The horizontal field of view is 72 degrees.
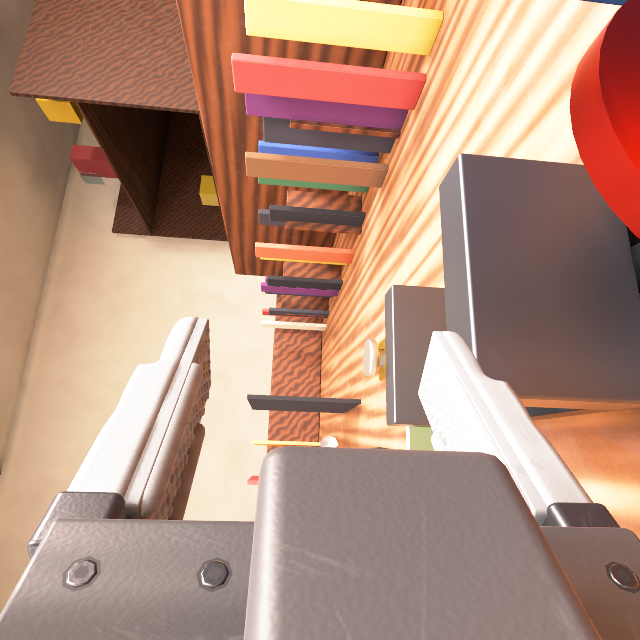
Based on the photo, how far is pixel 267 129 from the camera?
2.949ft

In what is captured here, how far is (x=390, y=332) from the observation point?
0.412 metres

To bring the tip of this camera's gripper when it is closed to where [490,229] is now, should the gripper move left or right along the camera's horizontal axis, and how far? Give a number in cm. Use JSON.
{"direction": "right", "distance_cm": 8.6}

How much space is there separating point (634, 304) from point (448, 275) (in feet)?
0.296

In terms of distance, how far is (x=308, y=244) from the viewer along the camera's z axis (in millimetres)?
2003

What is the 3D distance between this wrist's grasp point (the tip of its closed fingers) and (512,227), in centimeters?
13.3

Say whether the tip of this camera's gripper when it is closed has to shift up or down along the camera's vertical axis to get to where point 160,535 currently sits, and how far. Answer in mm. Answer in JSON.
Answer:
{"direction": "down", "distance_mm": 19}

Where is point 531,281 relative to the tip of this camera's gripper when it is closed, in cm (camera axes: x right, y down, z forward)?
(10.4, -3.3, 5.9)

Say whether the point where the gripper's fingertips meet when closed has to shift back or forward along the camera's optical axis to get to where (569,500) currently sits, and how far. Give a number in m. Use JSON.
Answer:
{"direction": "back", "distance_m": 0.067}

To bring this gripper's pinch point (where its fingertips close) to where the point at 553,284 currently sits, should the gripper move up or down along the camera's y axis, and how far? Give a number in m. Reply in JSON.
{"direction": "up", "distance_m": 0.031}

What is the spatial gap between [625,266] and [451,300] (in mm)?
88

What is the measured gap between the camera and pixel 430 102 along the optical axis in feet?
2.282

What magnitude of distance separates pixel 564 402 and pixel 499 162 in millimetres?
128

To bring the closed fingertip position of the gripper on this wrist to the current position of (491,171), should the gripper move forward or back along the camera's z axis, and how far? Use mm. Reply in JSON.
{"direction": "forward", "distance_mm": 75}

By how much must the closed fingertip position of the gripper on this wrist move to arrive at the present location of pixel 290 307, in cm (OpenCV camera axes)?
(-13.6, -7.1, 187.6)

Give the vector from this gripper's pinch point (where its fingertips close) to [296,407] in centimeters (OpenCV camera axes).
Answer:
(-6.7, 23.8, 110.5)

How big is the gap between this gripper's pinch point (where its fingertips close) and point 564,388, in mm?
122

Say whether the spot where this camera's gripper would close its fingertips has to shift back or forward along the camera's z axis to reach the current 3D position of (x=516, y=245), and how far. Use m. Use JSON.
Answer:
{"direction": "forward", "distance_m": 0.064}

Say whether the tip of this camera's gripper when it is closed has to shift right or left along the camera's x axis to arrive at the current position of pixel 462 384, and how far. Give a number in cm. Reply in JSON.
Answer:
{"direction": "right", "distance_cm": 4.1}

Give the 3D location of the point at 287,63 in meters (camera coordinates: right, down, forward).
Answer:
(-0.052, -0.410, 0.702)
